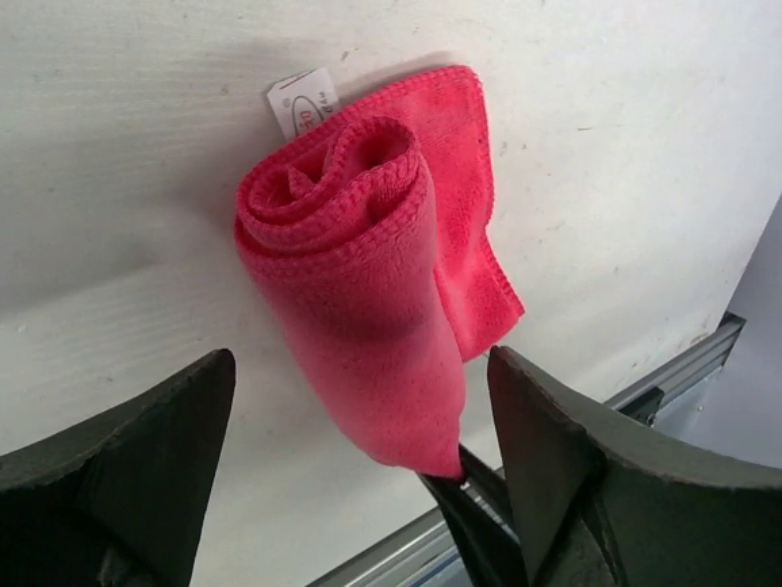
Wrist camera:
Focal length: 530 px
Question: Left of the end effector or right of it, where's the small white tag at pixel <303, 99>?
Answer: left

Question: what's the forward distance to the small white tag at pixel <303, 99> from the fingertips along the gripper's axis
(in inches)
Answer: 3.2

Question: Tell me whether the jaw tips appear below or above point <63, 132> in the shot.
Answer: below

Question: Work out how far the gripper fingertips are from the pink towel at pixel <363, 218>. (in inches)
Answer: 1.5

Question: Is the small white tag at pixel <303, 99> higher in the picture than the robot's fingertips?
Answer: yes

